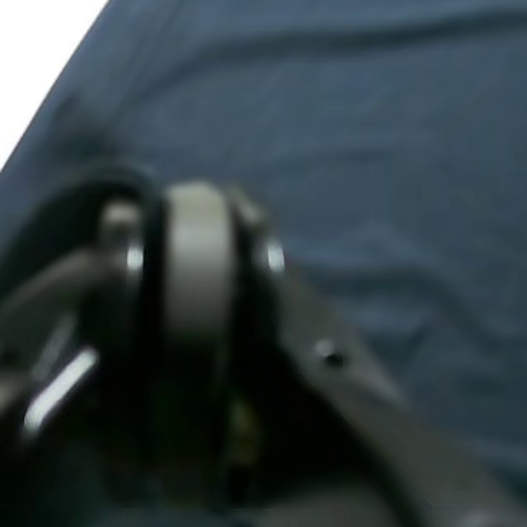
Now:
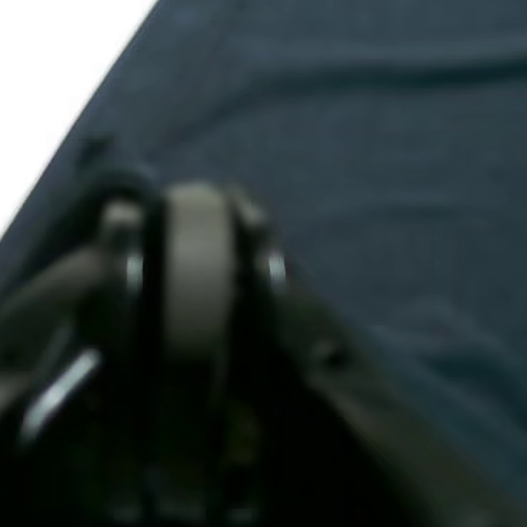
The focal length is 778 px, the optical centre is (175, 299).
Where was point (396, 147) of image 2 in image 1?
[334, 101]
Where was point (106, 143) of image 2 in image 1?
[76, 106]
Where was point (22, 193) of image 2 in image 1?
[7, 149]
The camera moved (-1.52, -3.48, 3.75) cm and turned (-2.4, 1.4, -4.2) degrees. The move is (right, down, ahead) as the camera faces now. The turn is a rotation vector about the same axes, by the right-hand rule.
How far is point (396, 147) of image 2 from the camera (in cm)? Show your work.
Match in image 1: (334, 101)
Lens distortion: small
Corrected for the turn = (334, 101) rotated by (2.4, -1.4, 4.2) degrees = (331, 79)
Shift in y = 79 − 147 = -68 px
Pixels from centre = 79 − 299 = -220 px
Depth = (focal length × move down − pixels from centre × move ahead) ÷ shift = (778 × (-3.48) − (-220) × 3.75) ÷ (-68) = (-2707.44 − (-825)) ÷ (-68) = -1882.44 ÷ (-68) = 27.7 cm
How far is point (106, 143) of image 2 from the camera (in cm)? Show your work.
Match in image 1: (76, 106)
Lens distortion: small
Corrected for the turn = (76, 106) rotated by (2.4, -1.4, 4.2) degrees = (71, 63)
Shift in y = 63 − 143 = -80 px
Pixels from centre = 63 − 299 = -236 px
Depth = (focal length × move down − pixels from centre × move ahead) ÷ shift = (778 × (-3.48) − (-236) × 3.75) ÷ (-80) = (-2707.44 − (-885)) ÷ (-80) = -1822.44 ÷ (-80) = 22.8 cm
